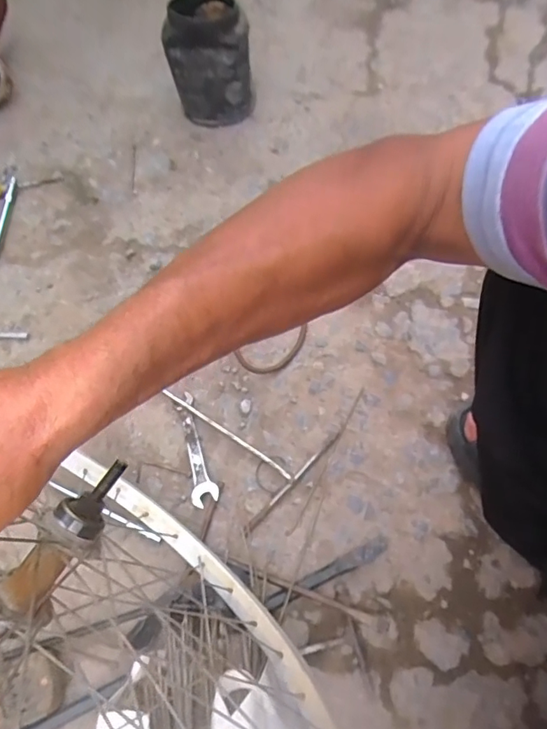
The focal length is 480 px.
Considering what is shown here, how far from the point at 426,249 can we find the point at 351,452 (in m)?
0.41

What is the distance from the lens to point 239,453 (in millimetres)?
646

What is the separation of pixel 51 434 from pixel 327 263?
0.15m

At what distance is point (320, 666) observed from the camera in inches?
21.51

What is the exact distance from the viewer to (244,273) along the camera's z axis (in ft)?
0.77

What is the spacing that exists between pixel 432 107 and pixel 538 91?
217mm

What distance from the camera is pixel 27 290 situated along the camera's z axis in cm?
76.2

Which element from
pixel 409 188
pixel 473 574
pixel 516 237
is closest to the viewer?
pixel 516 237

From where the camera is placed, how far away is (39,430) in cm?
18.8

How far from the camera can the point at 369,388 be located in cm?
67.3

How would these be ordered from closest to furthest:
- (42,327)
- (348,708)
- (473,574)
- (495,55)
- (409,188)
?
(409,188) → (348,708) → (473,574) → (42,327) → (495,55)

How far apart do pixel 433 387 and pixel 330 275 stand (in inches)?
18.18

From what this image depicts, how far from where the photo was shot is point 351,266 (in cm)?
26.5

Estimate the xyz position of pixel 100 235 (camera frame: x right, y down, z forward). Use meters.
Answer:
(-0.290, -0.218, 0.800)

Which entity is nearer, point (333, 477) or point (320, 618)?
point (320, 618)

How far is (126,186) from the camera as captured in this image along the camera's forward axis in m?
0.84

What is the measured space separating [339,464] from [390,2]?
3.209 ft

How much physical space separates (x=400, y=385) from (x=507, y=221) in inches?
18.73

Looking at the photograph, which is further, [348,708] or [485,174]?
[348,708]

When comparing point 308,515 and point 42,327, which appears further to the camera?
point 42,327

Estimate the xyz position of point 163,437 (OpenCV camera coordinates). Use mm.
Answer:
(-152, 101, 664)

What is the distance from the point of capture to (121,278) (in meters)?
0.76

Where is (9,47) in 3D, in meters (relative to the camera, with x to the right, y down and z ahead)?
(-0.526, -0.633, 0.945)
